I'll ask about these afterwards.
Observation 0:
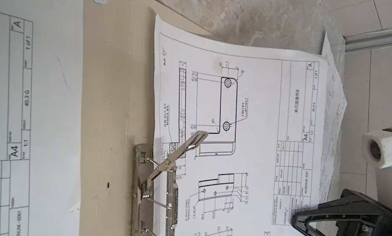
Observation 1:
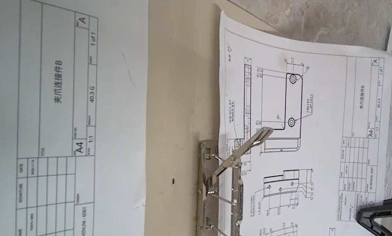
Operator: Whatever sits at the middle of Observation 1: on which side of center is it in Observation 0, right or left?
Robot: Left.
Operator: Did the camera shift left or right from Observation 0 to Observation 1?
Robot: Left.
